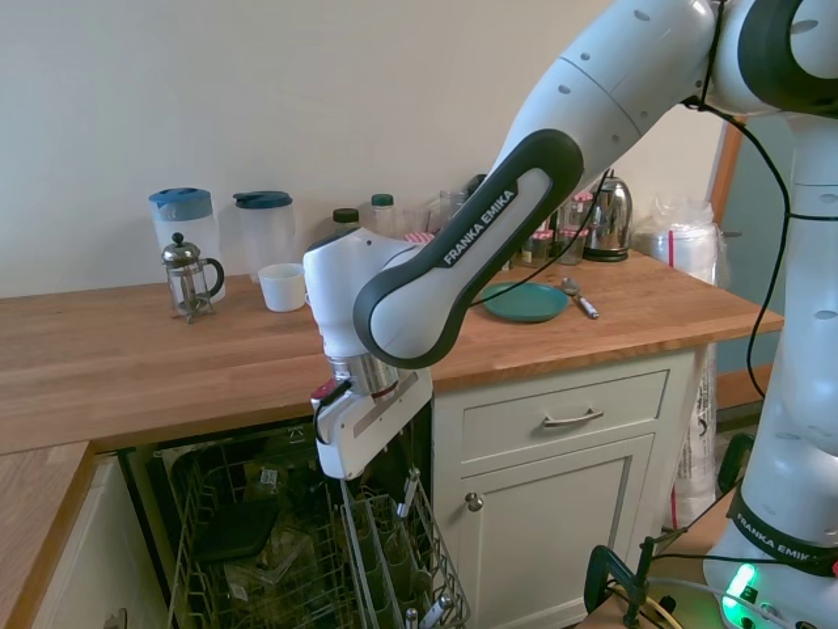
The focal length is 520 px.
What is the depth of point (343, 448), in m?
0.57
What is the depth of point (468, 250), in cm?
45.7
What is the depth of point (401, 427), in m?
0.67
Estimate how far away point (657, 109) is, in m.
0.46
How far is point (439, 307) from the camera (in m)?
0.47
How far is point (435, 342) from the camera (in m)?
0.48
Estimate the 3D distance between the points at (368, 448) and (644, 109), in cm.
44.4
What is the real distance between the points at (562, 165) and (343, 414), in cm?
33.7
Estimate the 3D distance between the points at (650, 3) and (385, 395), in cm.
45.9
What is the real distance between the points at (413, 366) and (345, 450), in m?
0.15
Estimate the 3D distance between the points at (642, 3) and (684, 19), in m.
0.04
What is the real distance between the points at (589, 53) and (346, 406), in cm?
42.0
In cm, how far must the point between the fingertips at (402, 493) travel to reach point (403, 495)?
1.7
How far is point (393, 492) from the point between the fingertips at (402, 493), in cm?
2.0
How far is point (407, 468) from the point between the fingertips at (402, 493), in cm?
3.7
